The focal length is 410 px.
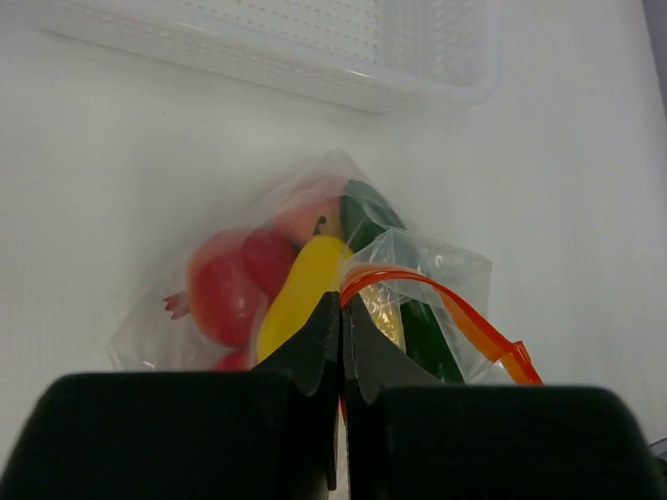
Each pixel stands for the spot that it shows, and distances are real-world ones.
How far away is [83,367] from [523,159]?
437 millimetres

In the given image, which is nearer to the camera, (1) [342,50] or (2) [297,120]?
(2) [297,120]

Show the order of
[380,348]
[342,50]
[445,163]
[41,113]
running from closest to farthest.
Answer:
[380,348] → [41,113] → [342,50] → [445,163]

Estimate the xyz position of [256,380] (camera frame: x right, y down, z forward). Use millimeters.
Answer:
(-7, 11, 35)

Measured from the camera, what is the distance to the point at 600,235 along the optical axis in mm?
470

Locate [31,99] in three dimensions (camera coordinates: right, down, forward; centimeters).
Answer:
(-19.9, -9.8, 26.1)

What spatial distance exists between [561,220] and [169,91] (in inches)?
16.05

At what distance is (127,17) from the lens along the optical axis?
0.199 meters

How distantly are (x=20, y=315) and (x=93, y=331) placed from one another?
0.041m

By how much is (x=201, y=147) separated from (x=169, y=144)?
0.88 inches

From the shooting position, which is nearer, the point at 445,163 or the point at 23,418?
the point at 23,418

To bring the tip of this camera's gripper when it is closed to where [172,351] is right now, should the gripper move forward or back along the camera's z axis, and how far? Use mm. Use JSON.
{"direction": "forward", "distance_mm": 126}

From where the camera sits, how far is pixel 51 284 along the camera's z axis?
252mm

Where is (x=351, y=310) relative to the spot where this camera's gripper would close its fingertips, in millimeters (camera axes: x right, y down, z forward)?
(3, -1, -28)

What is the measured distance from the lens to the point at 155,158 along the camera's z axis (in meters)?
0.287

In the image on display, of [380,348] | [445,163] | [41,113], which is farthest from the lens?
[445,163]

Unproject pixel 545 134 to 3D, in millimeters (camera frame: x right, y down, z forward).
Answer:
(233, -130, 455)

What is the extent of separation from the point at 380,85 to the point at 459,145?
17.4 centimetres

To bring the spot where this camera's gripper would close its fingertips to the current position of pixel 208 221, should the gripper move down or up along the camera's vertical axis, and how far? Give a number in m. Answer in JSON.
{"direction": "up", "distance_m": 0.040}

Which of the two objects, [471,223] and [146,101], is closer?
[146,101]

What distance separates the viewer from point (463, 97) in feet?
0.899

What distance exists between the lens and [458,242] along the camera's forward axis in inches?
15.13

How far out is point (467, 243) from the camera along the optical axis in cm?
38.9

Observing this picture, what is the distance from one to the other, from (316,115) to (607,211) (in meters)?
0.372

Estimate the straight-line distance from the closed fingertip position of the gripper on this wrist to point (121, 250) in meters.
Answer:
0.191

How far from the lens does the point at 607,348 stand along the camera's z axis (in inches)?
17.63

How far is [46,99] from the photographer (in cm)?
26.4
